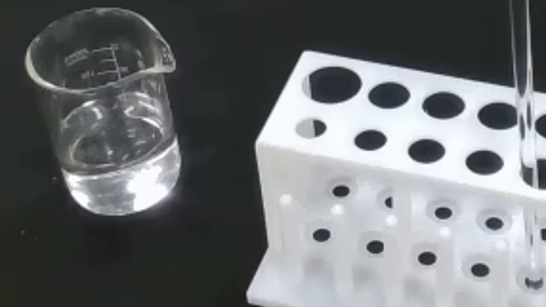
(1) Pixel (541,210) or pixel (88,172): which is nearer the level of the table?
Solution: Pixel (88,172) is lower.
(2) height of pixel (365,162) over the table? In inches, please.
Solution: It's 3.5 inches up.
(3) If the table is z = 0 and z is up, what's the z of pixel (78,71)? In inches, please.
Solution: Its height is 2.4 inches.
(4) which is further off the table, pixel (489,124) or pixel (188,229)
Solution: Pixel (489,124) is higher.
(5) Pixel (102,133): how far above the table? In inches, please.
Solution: Its height is 2.4 inches.
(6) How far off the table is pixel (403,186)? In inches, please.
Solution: It's 3.0 inches up.
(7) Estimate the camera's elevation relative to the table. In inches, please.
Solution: It's 19.7 inches up.
